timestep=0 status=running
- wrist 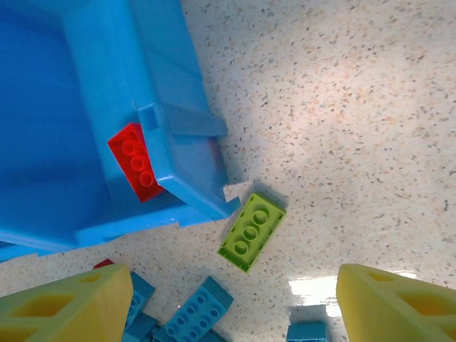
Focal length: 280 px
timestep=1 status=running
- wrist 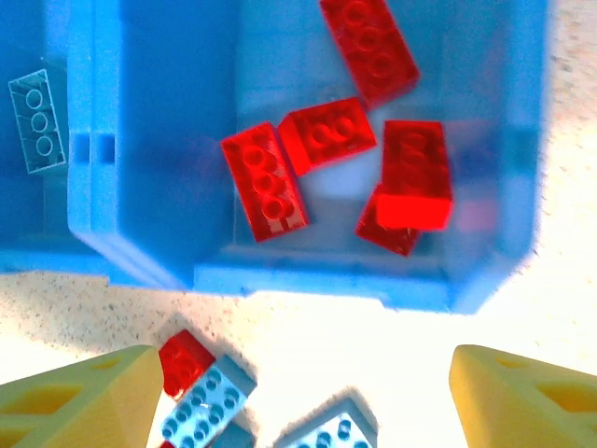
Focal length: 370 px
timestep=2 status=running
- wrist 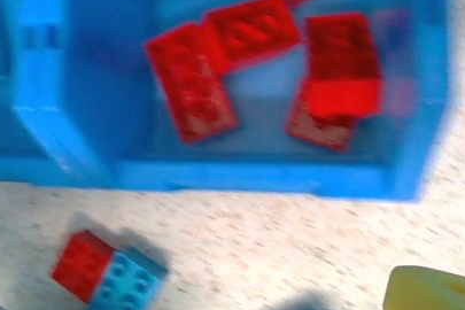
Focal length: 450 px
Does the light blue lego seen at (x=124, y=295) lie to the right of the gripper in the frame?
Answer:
Nope
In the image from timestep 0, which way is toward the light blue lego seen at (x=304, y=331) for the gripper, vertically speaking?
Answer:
down
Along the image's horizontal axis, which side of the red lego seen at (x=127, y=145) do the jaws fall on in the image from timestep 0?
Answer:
right
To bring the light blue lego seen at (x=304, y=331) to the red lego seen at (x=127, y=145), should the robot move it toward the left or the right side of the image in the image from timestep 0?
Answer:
left
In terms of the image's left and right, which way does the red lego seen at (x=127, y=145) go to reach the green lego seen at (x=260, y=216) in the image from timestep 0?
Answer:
right
